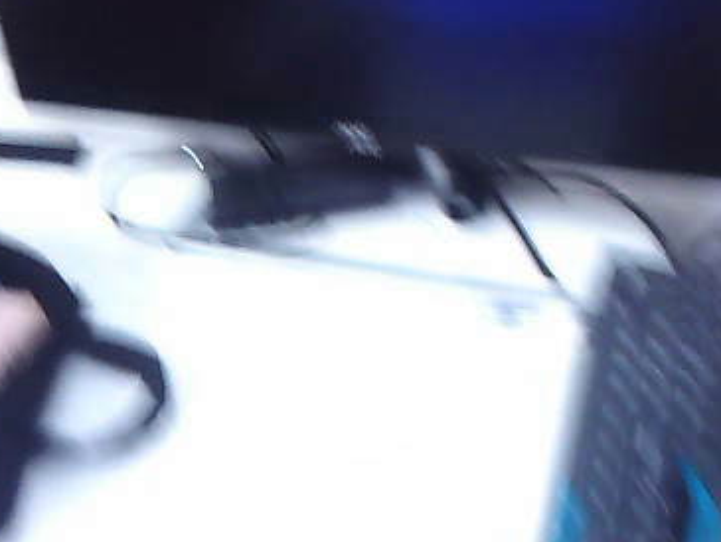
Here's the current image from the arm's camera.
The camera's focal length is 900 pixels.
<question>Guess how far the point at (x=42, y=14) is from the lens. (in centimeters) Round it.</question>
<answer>The camera is 63 centimeters from the point at (x=42, y=14).</answer>
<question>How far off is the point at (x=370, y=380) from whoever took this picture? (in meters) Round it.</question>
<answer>Roughly 0.55 meters from the viewpoint.</answer>
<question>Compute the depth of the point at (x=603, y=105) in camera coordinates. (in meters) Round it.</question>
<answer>0.54 meters.</answer>
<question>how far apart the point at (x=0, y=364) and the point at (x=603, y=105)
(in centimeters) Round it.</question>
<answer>I get 38 centimeters.</answer>
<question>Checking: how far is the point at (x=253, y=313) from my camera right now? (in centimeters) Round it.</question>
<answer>Looks like 61 centimeters.</answer>
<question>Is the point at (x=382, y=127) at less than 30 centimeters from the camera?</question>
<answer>No</answer>
